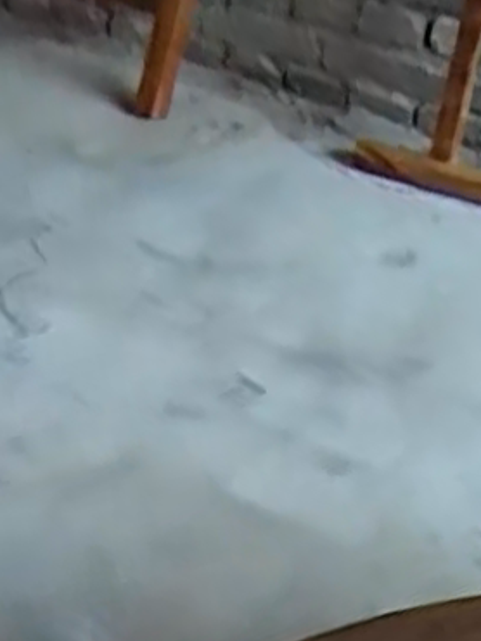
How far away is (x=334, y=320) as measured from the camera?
50.56 inches

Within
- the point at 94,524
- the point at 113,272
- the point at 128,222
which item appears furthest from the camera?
the point at 128,222

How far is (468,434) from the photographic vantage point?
1.104 m

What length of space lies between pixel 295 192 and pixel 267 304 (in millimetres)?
319

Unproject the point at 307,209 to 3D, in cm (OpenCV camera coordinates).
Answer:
(9.0, -14.7, 151.4)

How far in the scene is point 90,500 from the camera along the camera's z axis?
41.46 inches

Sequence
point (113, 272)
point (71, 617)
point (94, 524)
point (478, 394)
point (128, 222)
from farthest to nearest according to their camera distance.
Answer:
point (128, 222)
point (113, 272)
point (478, 394)
point (94, 524)
point (71, 617)

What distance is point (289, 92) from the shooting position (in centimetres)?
184.0

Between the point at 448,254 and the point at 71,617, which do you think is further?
the point at 448,254

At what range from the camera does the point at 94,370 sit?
1.208 metres

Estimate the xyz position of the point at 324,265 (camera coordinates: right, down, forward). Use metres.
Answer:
(0.105, -0.068, 1.394)

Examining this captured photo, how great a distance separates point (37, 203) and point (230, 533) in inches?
25.86

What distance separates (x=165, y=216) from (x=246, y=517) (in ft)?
2.003

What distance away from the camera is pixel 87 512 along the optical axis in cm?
104.2

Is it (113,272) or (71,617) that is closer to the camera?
(71,617)

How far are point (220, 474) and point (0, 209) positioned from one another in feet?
2.072

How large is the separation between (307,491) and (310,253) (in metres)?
0.442

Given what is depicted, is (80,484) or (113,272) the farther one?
(113,272)

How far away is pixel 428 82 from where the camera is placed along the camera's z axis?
5.672 ft

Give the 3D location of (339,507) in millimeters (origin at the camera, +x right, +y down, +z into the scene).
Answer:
(93, 175, 1036)

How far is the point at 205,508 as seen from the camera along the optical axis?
41.05 inches

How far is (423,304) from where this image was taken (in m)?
1.332

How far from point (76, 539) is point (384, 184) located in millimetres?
776
